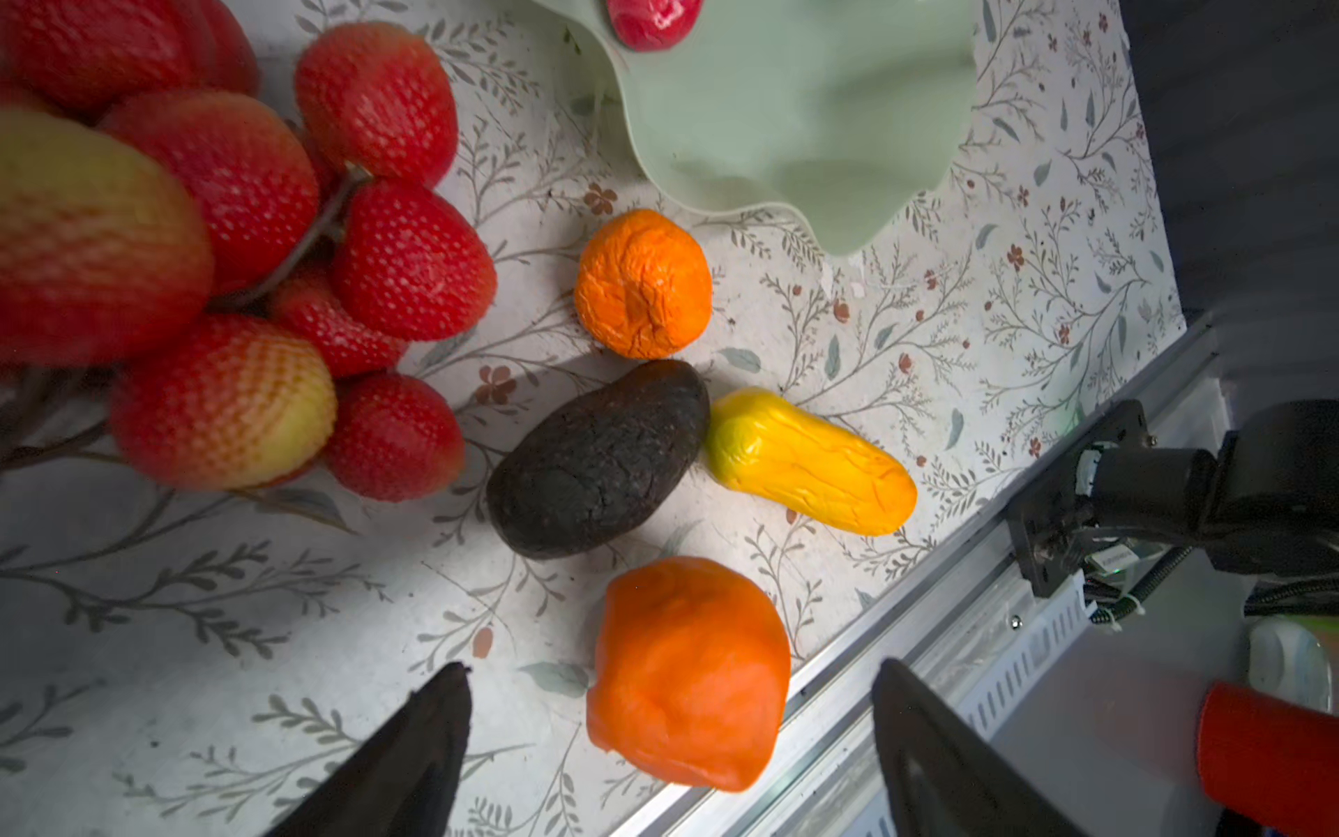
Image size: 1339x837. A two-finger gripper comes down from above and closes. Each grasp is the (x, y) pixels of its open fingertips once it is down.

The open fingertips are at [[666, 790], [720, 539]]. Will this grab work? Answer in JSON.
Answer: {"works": true}

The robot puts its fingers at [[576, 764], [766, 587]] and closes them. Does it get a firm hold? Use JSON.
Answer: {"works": true}

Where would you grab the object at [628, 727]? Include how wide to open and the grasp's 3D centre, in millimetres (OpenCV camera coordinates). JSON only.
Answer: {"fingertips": [[586, 782], [745, 545]], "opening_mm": 90, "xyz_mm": [1, 78, 166]}

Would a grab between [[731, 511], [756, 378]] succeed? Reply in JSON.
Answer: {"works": true}

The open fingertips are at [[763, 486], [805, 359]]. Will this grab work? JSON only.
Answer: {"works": false, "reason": "off_balance"}

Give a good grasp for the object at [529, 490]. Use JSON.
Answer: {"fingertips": [[707, 511], [752, 372]]}

